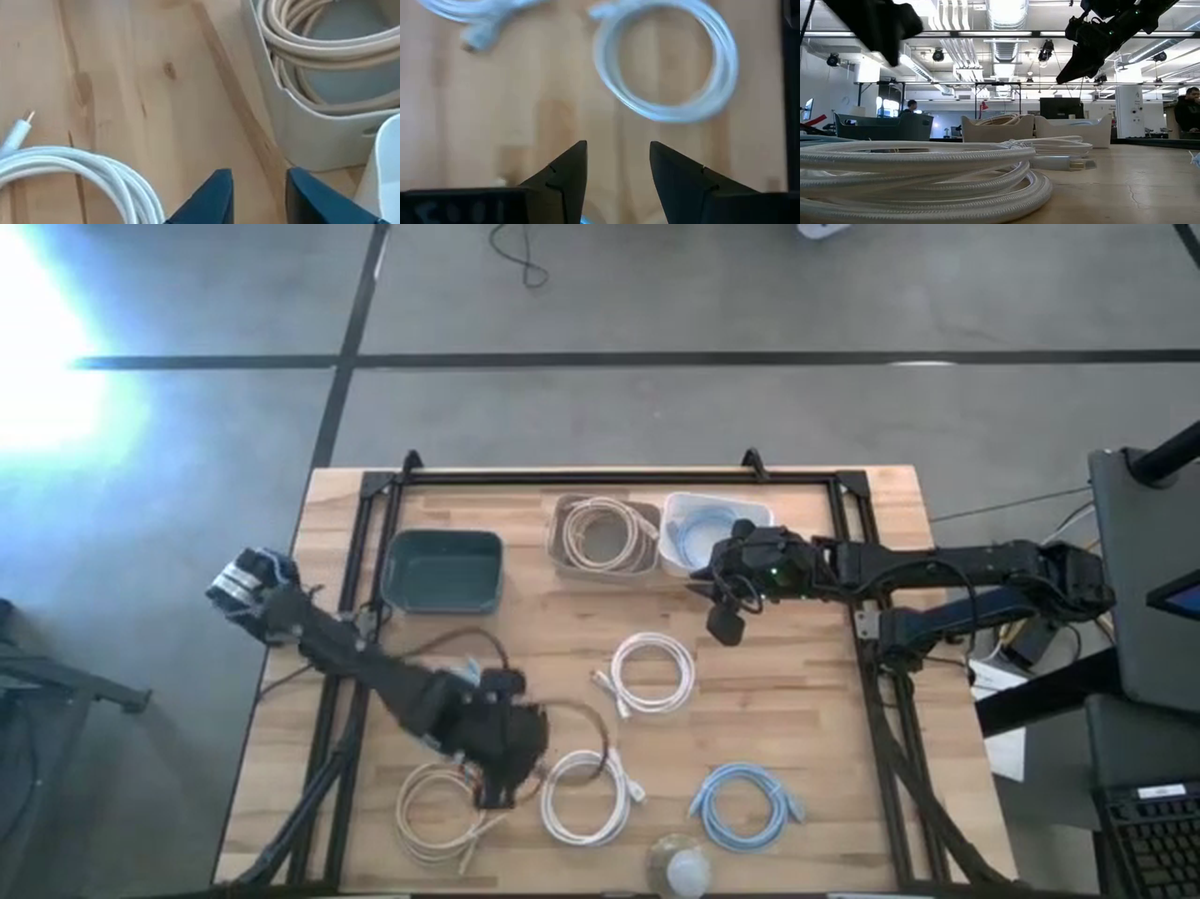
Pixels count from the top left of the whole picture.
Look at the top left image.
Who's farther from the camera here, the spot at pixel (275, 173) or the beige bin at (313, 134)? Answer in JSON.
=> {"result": "spot at pixel (275, 173)"}
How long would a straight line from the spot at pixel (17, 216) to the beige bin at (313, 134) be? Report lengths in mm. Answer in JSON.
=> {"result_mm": 197}
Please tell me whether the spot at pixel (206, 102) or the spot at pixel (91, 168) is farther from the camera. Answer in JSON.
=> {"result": "spot at pixel (206, 102)"}
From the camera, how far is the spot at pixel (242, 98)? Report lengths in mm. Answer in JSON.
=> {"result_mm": 311}
